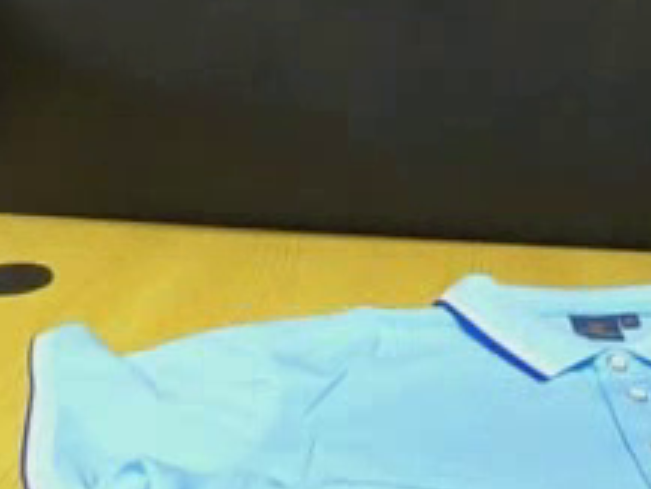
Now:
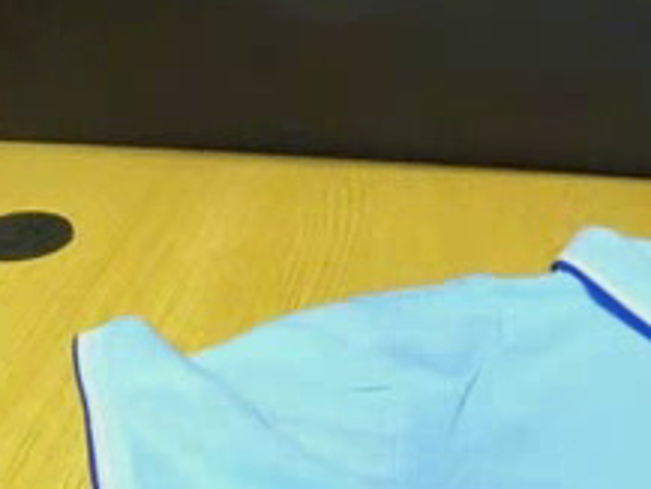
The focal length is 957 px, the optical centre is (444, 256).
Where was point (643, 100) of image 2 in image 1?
[542, 170]
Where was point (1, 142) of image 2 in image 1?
[9, 214]
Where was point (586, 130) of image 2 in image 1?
[494, 197]
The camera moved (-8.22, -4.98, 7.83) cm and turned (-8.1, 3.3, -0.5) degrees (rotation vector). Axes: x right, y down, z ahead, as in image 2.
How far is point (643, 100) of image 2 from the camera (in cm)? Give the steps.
Same point in image 1: (542, 170)
Lens distortion: too large to triangulate
Estimated depth ≈ 52.5 cm
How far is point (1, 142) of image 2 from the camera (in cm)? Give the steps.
Same point in image 1: (9, 214)
Lens distortion: too large to triangulate
Estimated depth ≈ 53.5 cm
